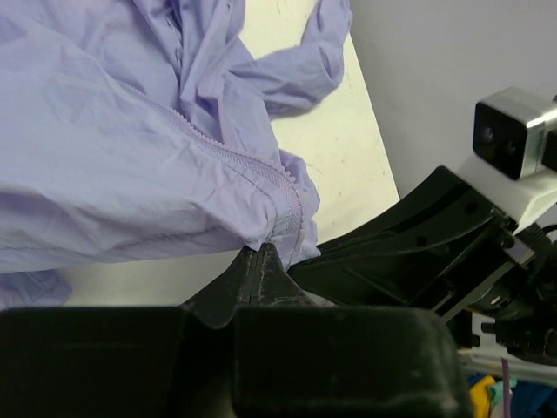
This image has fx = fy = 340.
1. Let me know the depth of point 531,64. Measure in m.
Around 0.513 m.
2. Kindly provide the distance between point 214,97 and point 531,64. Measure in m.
Around 0.497 m.
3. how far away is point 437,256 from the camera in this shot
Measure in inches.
Around 8.0 in.
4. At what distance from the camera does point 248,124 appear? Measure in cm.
Around 33.1 cm.
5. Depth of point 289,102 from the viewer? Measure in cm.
Around 43.0 cm.
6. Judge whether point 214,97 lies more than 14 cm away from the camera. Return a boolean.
True
